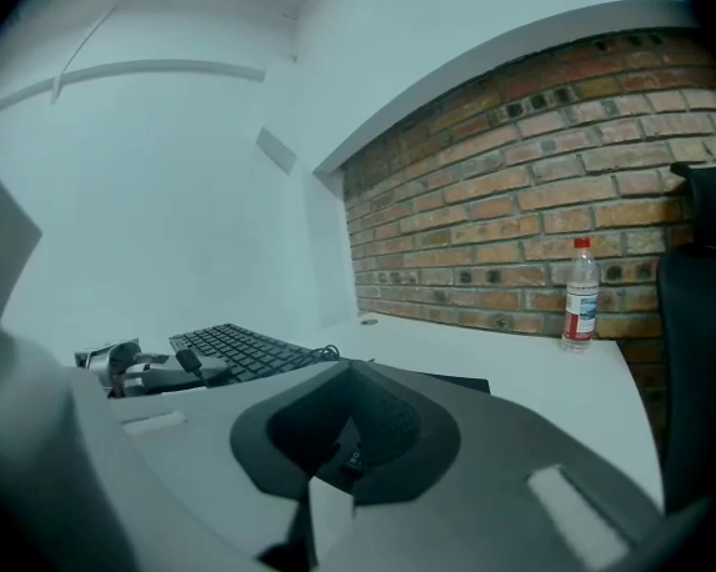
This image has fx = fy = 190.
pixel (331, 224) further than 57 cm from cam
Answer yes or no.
yes
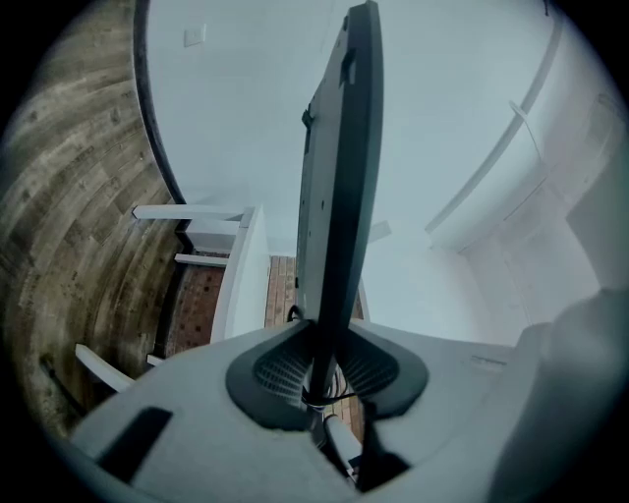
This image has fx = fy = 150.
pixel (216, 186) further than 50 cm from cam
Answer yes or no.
yes
